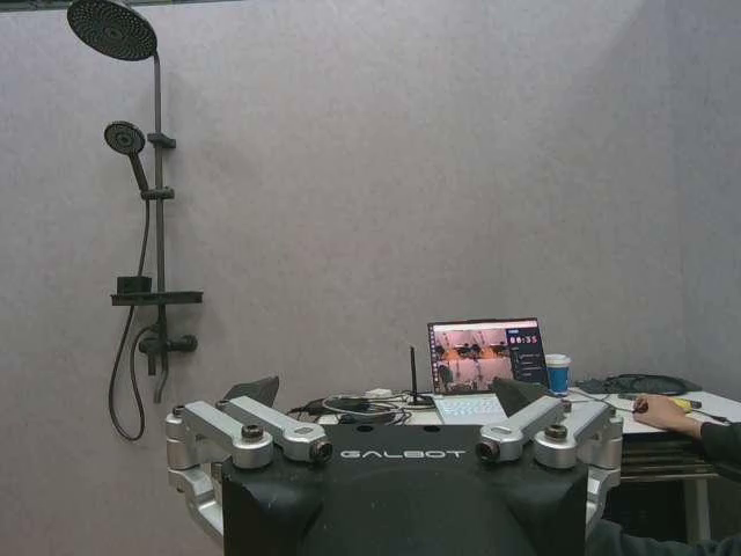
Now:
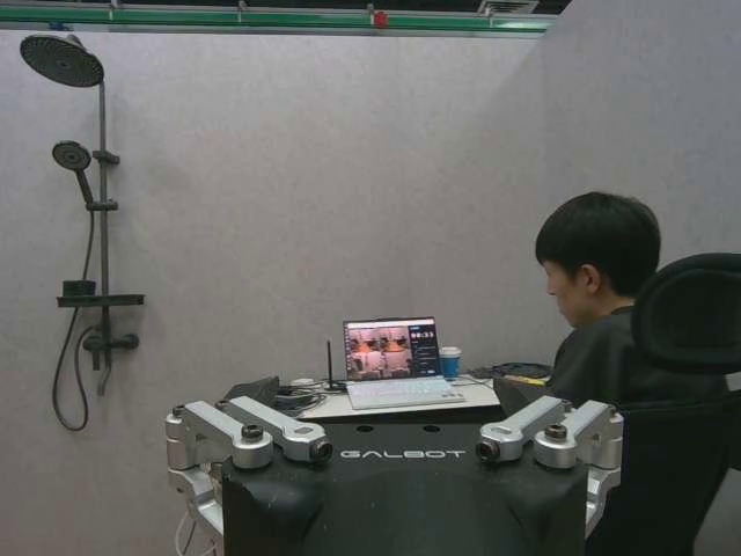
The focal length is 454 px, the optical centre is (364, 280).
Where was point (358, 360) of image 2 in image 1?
[447, 370]
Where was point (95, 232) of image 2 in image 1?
[151, 222]
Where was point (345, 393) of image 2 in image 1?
[433, 409]
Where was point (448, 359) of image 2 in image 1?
[556, 370]
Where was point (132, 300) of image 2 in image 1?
[189, 298]
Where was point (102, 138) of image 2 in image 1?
[157, 119]
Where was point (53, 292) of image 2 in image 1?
[108, 289]
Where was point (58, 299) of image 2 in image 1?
[112, 296]
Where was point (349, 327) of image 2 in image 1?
[434, 329]
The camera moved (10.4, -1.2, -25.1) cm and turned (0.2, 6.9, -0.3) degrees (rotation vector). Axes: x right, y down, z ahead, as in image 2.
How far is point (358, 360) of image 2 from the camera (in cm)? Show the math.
In image 1: (447, 370)
Lens distortion: small
Corrected for the turn = (447, 370) rotated by (-0.2, -6.9, 0.3) degrees = (391, 371)
Disparity in x = 391 - 358 = 33 px
Pixels from centre = 391 - 364 = 27 px
Depth = (focal length * move right - pixels from centre * move ahead) / disparity = (454 * 10.4 - 27 * (-25.1)) / 33 = (4721.6 - (-677.7)) / 33 = 5399.3 / 33 = 163.6 cm
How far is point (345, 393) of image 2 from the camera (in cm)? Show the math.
In image 1: (433, 409)
Lens distortion: small
Corrected for the turn = (433, 409) rotated by (-0.2, -6.9, 0.3) degrees = (377, 410)
Disparity in x = 377 - 345 = 32 px
Pixels from centre = 377 - 364 = 13 px
Depth = (focal length * move right - pixels from centre * move ahead) / disparity = (454 * 10.4 - 13 * (-25.1)) / 32 = (4721.6 - (-326.3)) / 32 = 5047.9 / 32 = 157.7 cm
